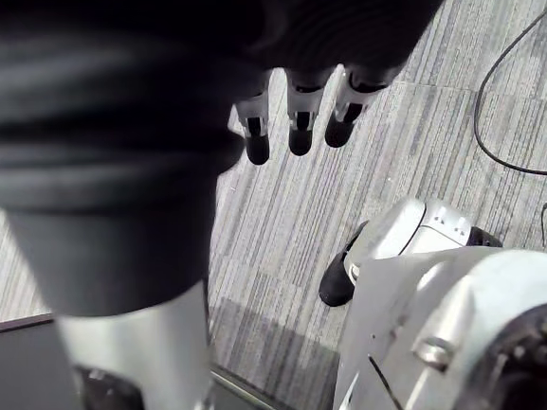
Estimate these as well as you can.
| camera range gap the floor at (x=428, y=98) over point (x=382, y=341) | 0.446 m. |
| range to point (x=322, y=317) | 0.591 m. |
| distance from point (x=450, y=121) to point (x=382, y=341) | 0.556 m. |
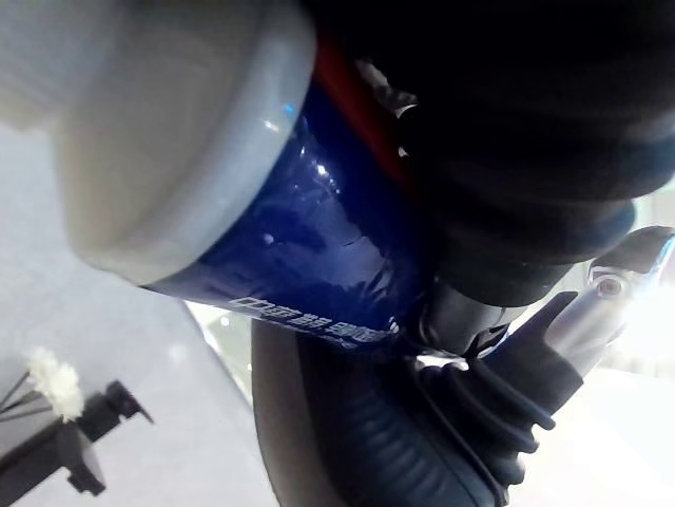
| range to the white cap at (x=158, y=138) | 0.046 m. |
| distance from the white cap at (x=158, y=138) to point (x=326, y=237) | 0.032 m. |
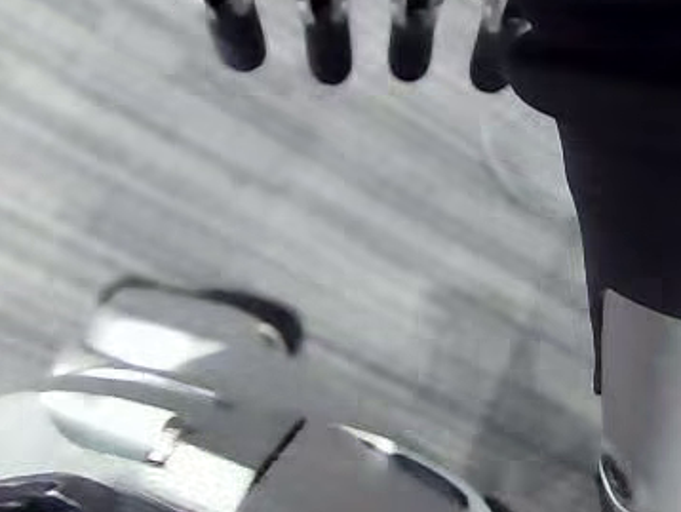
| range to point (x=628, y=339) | 0.075 m. |
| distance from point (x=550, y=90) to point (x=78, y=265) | 0.589 m. |
